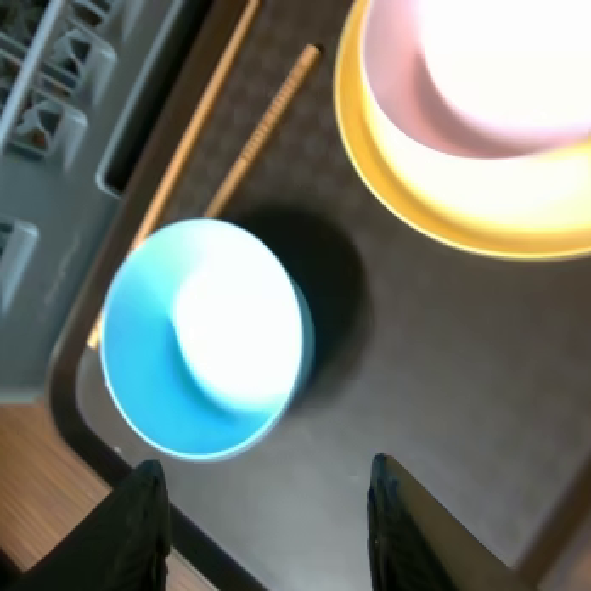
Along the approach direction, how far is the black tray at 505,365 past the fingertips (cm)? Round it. The remaining forward travel before the fingers are even with the black tray at 505,365 is 15cm.
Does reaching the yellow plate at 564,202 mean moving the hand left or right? With the gripper as reference, the yellow plate at 564,202 sits to the right.
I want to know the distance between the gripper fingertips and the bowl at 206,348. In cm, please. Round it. The distance separating the bowl at 206,348 from the fingertips is 23cm.
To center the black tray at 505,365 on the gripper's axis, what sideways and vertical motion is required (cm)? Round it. Aligning the claw with the black tray at 505,365 in gripper coordinates takes 11cm to the right and 6cm down.
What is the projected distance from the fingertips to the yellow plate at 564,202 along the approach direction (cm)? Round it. Along where the gripper points, the separation between its tips and the yellow plate at 564,202 is 17cm.
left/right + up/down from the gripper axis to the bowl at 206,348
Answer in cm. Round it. To line the gripper up with the bowl at 206,348 in its own frame, it should move 3cm to the left and 9cm down.
